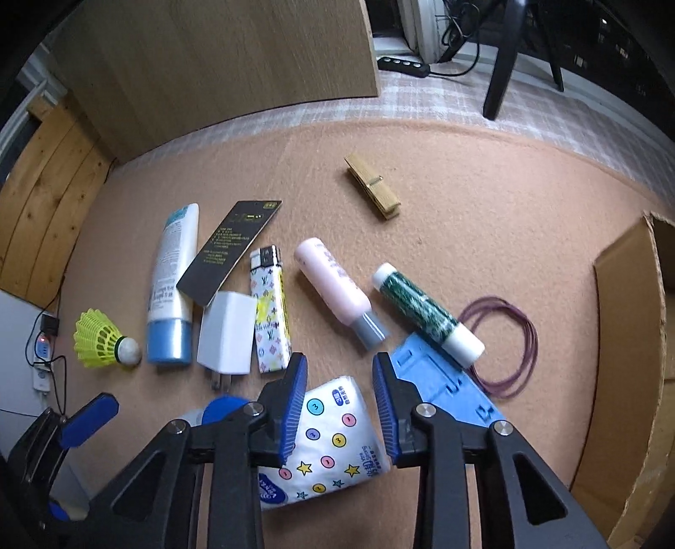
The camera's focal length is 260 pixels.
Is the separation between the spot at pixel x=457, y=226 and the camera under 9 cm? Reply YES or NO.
NO

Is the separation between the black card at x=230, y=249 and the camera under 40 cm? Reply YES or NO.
YES

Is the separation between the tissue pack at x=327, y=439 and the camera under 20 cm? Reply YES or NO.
YES

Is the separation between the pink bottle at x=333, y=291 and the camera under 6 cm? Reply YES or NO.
NO

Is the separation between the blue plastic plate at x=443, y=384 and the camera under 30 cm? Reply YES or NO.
YES

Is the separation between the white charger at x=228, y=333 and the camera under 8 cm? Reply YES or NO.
NO

